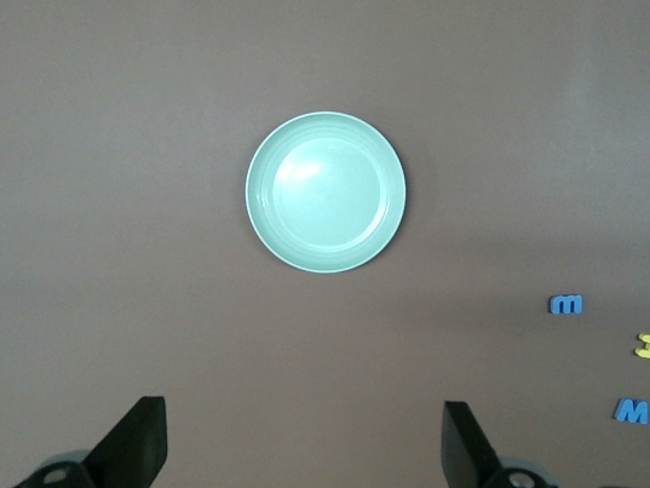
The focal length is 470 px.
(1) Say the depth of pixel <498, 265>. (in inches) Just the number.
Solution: 23.7
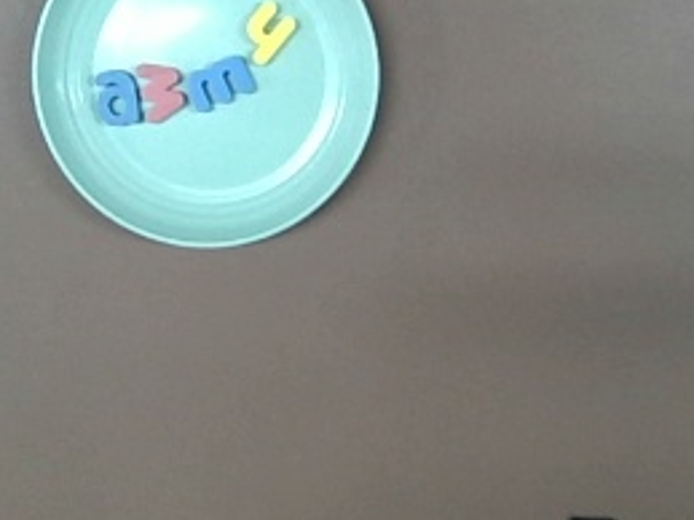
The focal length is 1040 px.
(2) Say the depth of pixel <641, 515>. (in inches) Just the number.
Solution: 26.9
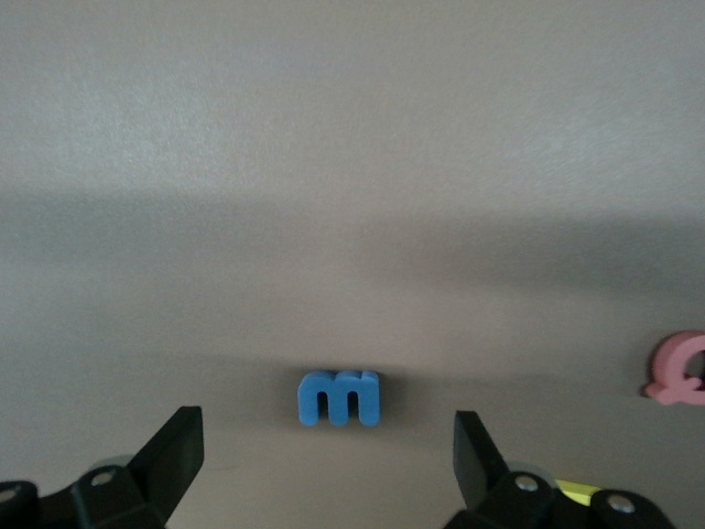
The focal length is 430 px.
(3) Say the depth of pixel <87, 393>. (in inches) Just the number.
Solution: 8.1
